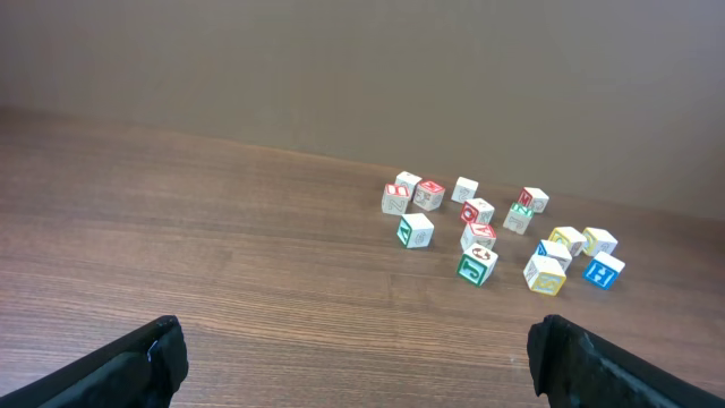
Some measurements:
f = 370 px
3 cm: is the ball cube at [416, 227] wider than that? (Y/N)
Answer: Y
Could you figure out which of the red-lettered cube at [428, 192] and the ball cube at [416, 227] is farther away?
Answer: the red-lettered cube
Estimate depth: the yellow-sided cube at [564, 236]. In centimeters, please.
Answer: 46.8 cm
